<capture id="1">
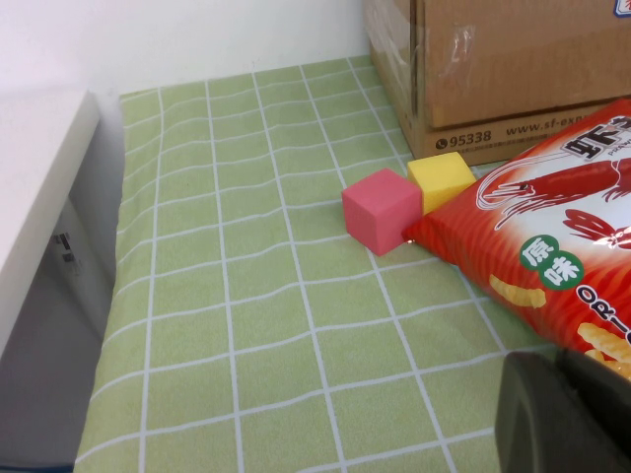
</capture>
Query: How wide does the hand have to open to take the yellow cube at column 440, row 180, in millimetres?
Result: From the image, the width of the yellow cube at column 440, row 180 is estimated at 36 mm.
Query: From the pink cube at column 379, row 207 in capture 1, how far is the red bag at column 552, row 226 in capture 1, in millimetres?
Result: The vector from the pink cube at column 379, row 207 in capture 1 to the red bag at column 552, row 226 in capture 1 has a length of 108 mm.
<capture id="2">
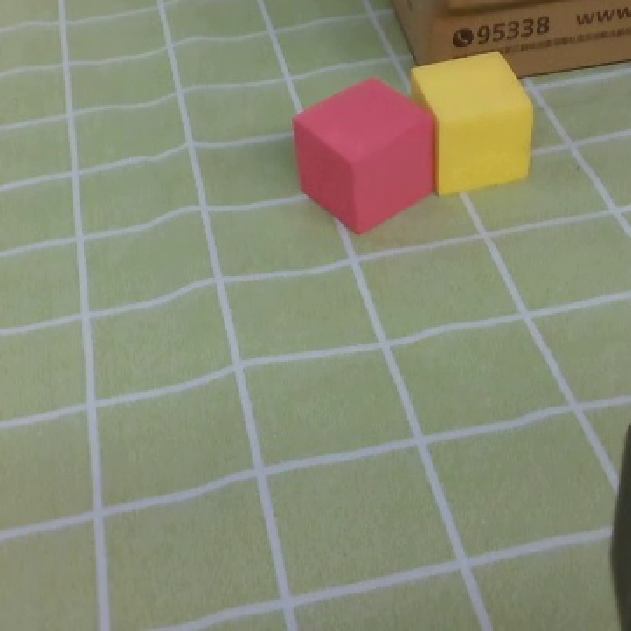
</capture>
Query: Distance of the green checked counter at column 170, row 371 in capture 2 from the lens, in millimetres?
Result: Relative to the camera, the green checked counter at column 170, row 371 in capture 2 sits at a depth of 351 mm.
